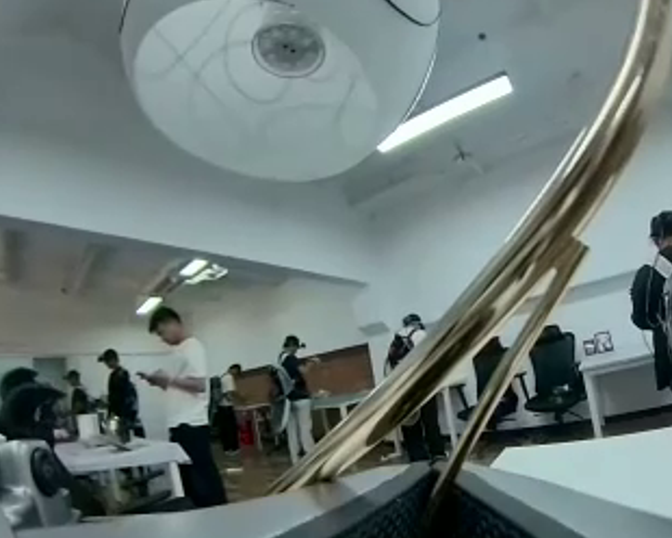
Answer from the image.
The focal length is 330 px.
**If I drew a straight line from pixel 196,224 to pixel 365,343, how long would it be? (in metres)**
2.50m

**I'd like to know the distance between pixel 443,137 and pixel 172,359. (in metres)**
3.05m

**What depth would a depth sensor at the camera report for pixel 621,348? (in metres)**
2.23m

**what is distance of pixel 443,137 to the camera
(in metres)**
3.12m

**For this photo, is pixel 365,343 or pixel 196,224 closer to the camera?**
Pixel 196,224

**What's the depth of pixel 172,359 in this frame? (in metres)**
2.21m

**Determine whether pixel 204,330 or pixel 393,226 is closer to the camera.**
Pixel 393,226

